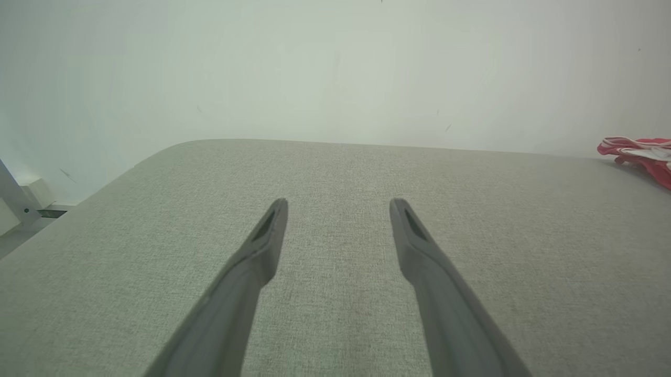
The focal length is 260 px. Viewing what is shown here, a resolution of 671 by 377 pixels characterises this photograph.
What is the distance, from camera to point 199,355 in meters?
0.053

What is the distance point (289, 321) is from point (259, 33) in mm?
573

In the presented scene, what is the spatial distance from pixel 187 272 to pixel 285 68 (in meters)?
0.494

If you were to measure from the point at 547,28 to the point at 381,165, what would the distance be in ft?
1.625

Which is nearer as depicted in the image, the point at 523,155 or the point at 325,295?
the point at 325,295

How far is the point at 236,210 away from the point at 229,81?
0.425 m

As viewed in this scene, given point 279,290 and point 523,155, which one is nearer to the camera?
point 279,290

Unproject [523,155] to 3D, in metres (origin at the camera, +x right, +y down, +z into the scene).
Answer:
(0.340, -0.085, 0.457)

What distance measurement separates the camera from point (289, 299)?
206 millimetres

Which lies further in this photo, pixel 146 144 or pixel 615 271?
pixel 146 144

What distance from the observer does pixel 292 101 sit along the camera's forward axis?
0.596 metres

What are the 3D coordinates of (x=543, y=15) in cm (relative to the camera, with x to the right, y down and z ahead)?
(42.3, -38.3, 49.2)

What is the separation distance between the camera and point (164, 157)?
0.425 m

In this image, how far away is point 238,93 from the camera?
0.588 metres

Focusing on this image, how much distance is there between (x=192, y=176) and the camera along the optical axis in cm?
36.1

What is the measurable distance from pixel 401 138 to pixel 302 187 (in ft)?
1.293

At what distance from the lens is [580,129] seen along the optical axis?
0.609 metres

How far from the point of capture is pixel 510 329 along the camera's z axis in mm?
189

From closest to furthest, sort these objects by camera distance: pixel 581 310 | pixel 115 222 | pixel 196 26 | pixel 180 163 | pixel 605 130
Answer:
pixel 581 310 → pixel 115 222 → pixel 180 163 → pixel 196 26 → pixel 605 130

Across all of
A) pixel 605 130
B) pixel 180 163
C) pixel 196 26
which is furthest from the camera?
pixel 605 130

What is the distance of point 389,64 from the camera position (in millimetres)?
552

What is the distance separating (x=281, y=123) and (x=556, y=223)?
0.562 m

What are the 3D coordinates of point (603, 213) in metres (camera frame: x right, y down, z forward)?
(0.325, 0.015, 0.296)
